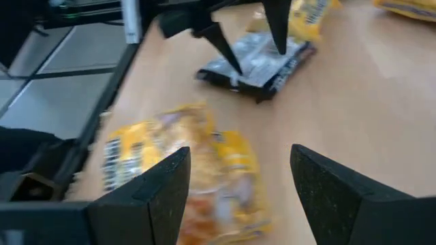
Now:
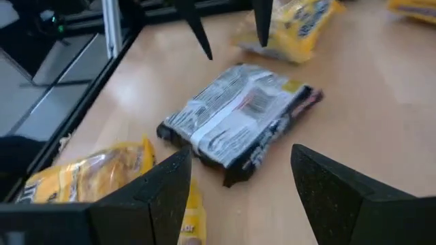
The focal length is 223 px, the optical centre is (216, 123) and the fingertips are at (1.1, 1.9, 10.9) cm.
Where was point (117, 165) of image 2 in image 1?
[192, 119]
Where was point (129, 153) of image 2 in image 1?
[195, 111]
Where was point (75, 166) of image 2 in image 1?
[147, 123]
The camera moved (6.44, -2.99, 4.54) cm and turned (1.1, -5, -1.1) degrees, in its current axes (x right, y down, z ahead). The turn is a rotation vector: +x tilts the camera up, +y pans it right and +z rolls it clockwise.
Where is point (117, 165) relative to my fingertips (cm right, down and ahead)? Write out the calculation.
Same point in image 1: (192, 119)
Lens distortion: small
With the camera's turn undone = (192, 119) rotated by (-1.1, 5, 1.1) degrees = (212, 123)
Parallax in x = 212 - 117 = 95 px
Pixels from centre = 212 - 216 = -4 px
Depth = (focal length × move right - pixels from centre × move ahead) / parallax = (223 × 6.44 - (-4) × 4.54) / 95 = (1436.12 - (-18.16)) / 95 = 1454.28 / 95 = 15.3 cm
Right of the camera = (x - centre x) × depth / focal length = (117 - 216) × 15.3 / 223 = -6.8 cm
Down from the camera = (y - centre y) × depth / focal length = (165 - 123) × 15.3 / 223 = 2.9 cm
From the fingertips = (right, down, depth) - fingertips = (-6.8, 2.9, 15.3) - (1.1, 1.9, 10.9) = (-7.9, 1.0, 4.4) cm
Would the fingertips close on that exact spot? no
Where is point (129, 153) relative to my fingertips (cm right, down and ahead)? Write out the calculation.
Same point in image 1: (195, 111)
Lens distortion: small
With the camera's turn undone = (195, 111) rotated by (-1.1, 5, 1.1) degrees = (215, 115)
Parallax in x = 215 - 129 = 86 px
Pixels from centre = 215 - 216 = -1 px
Depth = (focal length × move right - pixels from centre × move ahead) / parallax = (223 × 6.44 - (-1) × 4.54) / 86 = (1436.12 - (-4.54)) / 86 = 1440.66 / 86 = 16.8 cm
Right of the camera = (x - centre x) × depth / focal length = (129 - 216) × 16.8 / 223 = -6.6 cm
Down from the camera = (y - centre y) × depth / focal length = (153 - 123) × 16.8 / 223 = 2.3 cm
From the fingertips = (right, down, depth) - fingertips = (-6.6, 2.3, 16.8) - (1.1, 1.9, 10.9) = (-7.7, 0.4, 5.9) cm
Would the fingertips close on that exact spot? no
